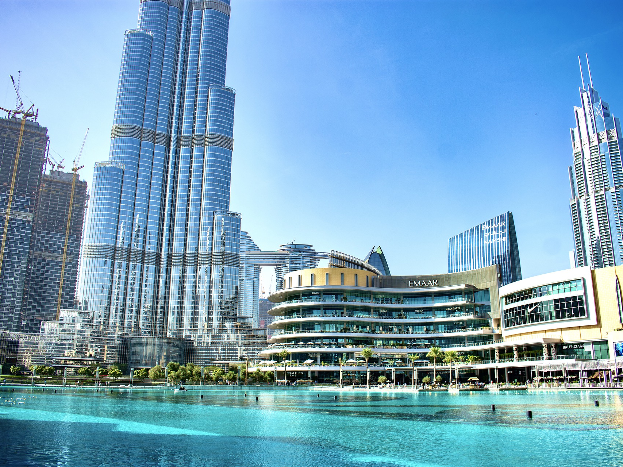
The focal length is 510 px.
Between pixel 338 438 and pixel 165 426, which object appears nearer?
pixel 338 438

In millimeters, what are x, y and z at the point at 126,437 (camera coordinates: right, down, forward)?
(-12115, 13456, 33448)

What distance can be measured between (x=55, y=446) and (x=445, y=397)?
58.2m

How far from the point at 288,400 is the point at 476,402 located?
2654 centimetres

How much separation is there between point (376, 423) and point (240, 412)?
17.8 metres

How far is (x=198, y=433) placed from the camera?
36262 millimetres

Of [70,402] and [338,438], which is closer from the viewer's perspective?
[338,438]

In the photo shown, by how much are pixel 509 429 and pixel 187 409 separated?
34.9 meters

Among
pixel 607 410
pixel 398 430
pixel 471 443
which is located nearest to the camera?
pixel 471 443

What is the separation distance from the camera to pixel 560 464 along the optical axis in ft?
79.6

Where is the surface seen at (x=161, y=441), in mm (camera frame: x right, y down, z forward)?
(-9486, 13199, 32186)

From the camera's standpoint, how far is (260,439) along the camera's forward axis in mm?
33190

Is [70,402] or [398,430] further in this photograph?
[70,402]

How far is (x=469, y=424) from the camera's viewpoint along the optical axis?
39058 millimetres

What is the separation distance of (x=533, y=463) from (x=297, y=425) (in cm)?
2031

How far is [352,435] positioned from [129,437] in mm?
14785

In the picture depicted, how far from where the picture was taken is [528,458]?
25773mm

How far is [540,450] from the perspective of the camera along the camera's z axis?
89.9 feet

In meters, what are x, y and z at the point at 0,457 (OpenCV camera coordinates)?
(-15.78, 11.44, 26.09)

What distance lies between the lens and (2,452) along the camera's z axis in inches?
1087

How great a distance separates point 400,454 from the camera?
90.4ft

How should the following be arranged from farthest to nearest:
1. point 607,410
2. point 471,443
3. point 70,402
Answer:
point 70,402, point 607,410, point 471,443

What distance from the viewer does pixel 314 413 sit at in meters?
50.7
